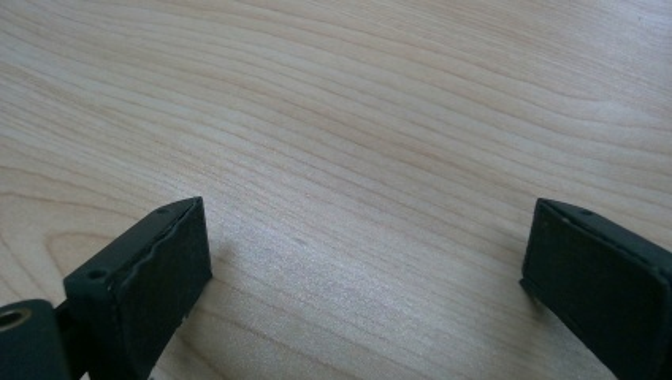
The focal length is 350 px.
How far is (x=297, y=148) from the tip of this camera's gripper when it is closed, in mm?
30

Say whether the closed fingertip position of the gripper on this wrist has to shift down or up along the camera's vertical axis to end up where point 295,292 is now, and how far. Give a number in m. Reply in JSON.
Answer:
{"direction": "down", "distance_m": 0.021}

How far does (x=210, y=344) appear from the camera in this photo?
0.088 metres

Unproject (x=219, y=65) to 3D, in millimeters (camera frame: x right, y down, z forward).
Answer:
(-45, -49, 134)

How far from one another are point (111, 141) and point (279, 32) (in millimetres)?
77

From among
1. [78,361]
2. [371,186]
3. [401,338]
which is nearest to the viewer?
[78,361]

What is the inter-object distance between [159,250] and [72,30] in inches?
5.39

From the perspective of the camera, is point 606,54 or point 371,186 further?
point 606,54

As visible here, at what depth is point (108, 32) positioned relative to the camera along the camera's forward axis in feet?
0.471

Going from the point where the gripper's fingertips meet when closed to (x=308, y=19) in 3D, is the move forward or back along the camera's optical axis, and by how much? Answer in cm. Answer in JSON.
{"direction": "forward", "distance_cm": 3.4}

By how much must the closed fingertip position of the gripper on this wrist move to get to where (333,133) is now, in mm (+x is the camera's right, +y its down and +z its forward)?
(-9, -26, 7)

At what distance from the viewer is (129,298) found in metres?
0.055

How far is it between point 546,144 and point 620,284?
0.222 feet

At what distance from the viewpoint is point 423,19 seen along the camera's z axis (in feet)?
0.480

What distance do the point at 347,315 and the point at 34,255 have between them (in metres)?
0.092

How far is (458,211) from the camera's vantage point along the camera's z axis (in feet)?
0.345

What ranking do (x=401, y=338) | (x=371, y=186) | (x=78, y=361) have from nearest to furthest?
(x=78, y=361), (x=401, y=338), (x=371, y=186)

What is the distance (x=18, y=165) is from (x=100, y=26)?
70 millimetres

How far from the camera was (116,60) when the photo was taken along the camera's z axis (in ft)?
0.445

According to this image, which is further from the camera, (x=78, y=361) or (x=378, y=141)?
(x=378, y=141)

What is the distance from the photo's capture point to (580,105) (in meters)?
0.124

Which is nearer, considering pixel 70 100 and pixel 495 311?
pixel 495 311

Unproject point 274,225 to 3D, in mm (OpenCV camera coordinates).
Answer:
(-18, 11, 103)

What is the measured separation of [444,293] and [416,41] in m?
0.100

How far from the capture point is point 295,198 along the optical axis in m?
0.107

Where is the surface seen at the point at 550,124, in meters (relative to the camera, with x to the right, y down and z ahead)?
(0.076, -0.023, 0.120)

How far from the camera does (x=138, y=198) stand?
107 millimetres
